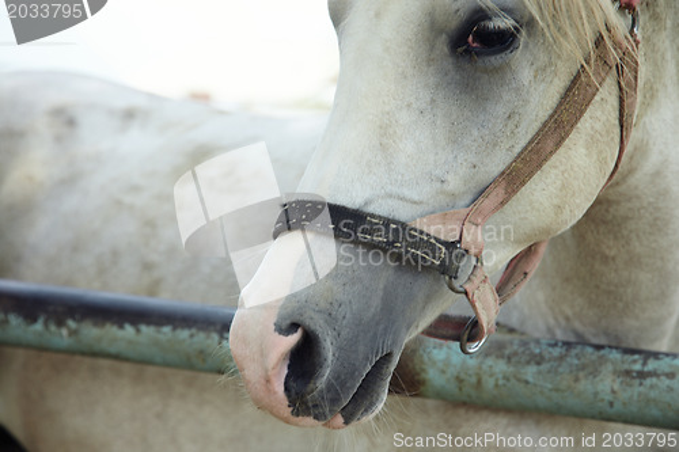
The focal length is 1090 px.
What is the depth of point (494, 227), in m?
1.061
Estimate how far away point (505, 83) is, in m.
1.029
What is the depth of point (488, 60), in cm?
102.0
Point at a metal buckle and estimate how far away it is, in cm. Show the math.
Position in the image: (461, 269)
Edge pixels: (455, 292), (466, 251)
Apparent span = sqrt((466 - 455)^2 + (292 - 251)^2) = 42 px
Physical span: about 4.0 cm
Depth = focal length * physical span / apparent span = 1090 * 4.0 / 42 = 103.8 cm
